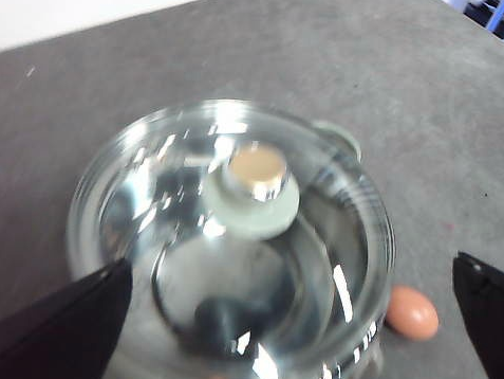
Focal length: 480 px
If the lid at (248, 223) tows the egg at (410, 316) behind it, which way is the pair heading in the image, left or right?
left
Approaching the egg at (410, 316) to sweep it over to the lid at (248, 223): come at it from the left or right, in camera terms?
right
